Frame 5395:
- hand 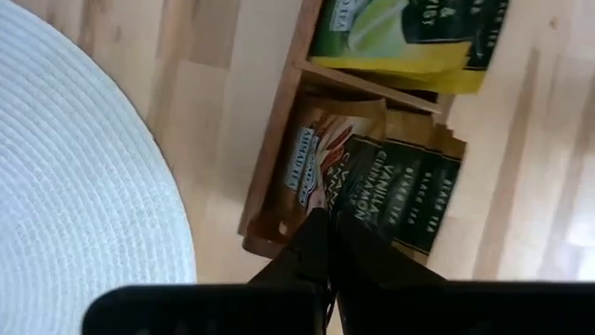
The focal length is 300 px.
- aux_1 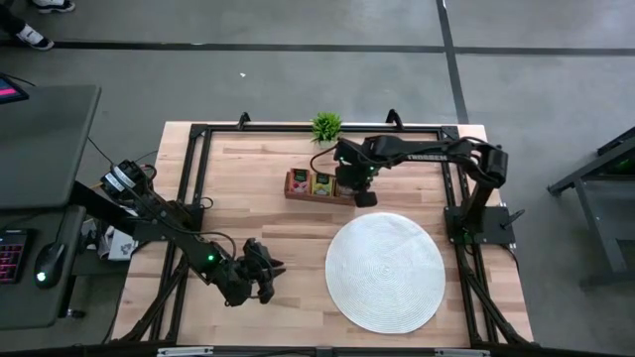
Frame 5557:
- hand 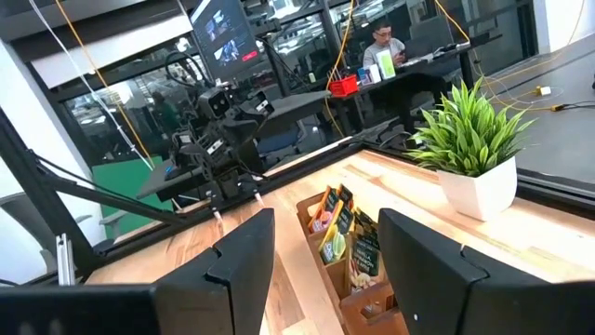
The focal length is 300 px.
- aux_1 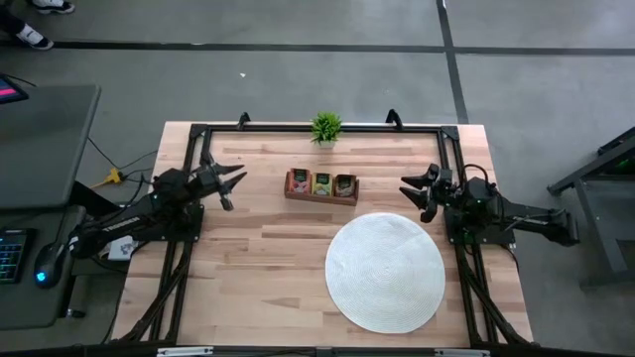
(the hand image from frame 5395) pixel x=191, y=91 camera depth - 18 centimetres
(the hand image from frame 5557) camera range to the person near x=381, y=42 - 320 centimetres
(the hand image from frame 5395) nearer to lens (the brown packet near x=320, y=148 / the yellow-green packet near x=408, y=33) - the yellow-green packet
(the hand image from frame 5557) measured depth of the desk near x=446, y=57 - 258 centimetres
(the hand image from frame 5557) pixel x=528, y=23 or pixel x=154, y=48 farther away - pixel x=528, y=23
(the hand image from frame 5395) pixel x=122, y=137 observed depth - 18 centimetres
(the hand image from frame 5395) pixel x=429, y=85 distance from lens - 12 centimetres
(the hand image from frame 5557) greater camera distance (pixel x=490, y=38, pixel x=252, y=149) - pixel x=490, y=38
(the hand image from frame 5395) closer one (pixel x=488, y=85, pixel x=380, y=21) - pixel x=380, y=21
